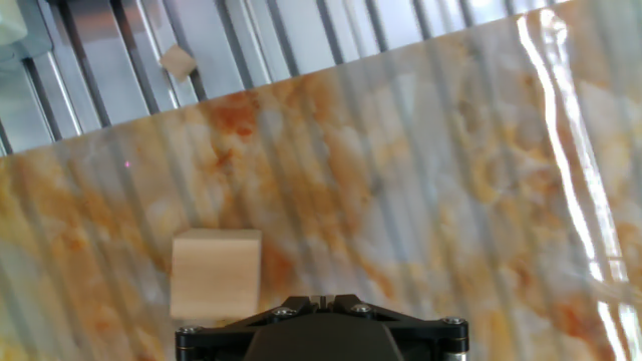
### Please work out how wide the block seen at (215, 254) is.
approx. 6.4 cm

